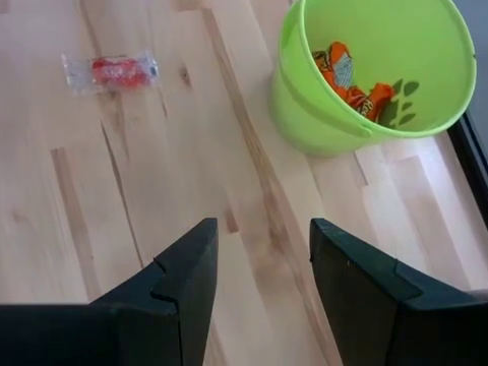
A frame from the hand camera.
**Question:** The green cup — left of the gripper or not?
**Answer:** no

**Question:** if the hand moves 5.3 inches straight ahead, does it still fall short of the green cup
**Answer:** yes

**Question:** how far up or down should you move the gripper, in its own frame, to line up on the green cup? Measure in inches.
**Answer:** up 2.8

